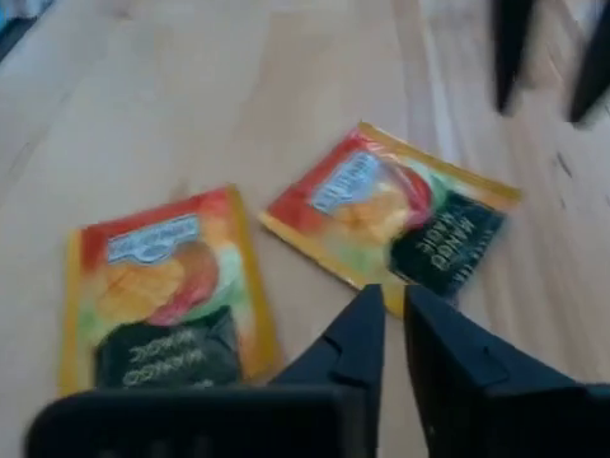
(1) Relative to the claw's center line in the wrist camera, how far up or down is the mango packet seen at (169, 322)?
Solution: down 1.6 cm
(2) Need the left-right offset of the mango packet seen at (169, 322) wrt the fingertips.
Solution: left 7.0 cm
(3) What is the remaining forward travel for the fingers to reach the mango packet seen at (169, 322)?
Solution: ~1.4 cm
